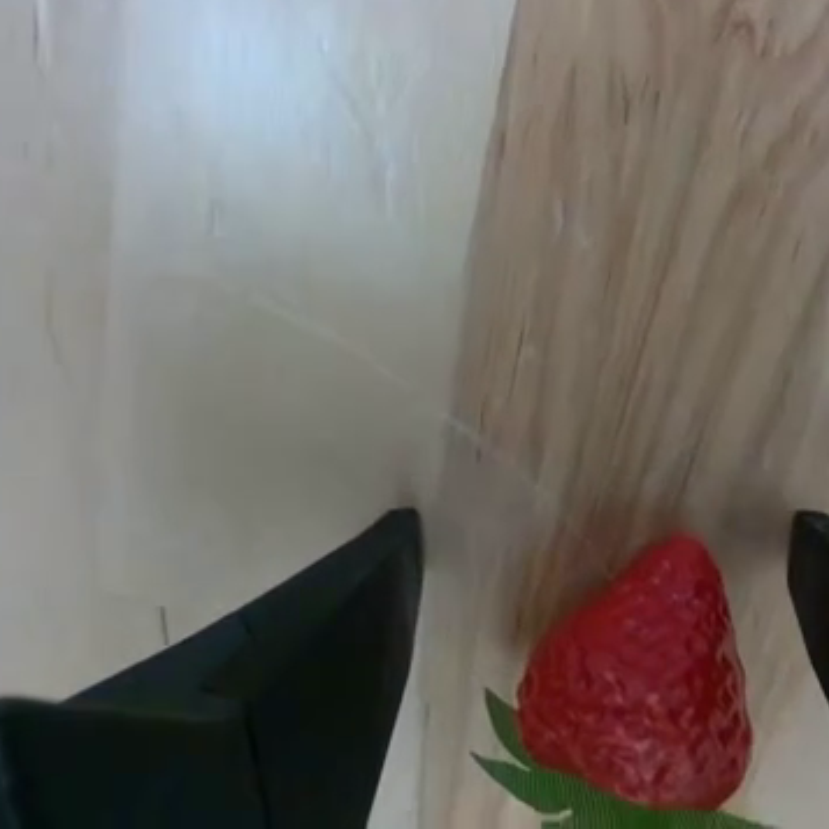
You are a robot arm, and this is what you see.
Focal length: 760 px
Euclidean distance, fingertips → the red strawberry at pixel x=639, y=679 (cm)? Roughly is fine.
2 centimeters
